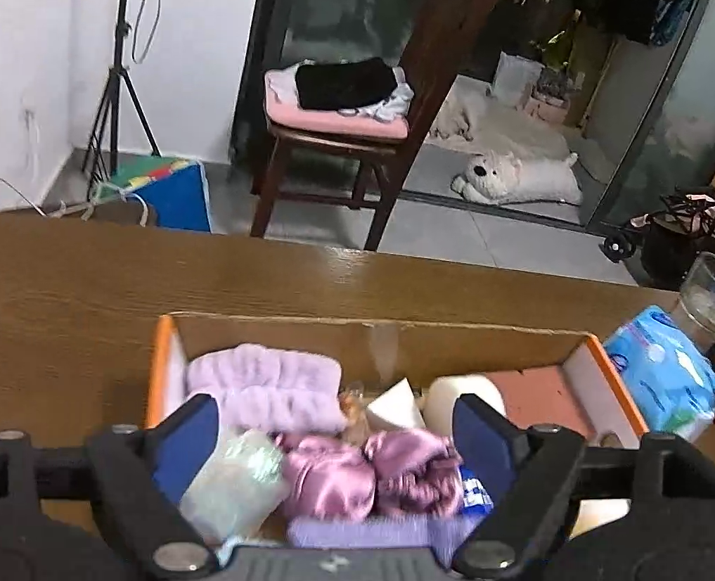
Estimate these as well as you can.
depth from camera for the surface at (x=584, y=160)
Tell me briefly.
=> 9.3 ft or so.
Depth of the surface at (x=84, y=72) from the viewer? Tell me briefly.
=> The camera is 4.7 ft from the surface at (x=84, y=72).
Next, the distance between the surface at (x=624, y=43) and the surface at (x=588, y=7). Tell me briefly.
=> Looks like 1.4 ft.
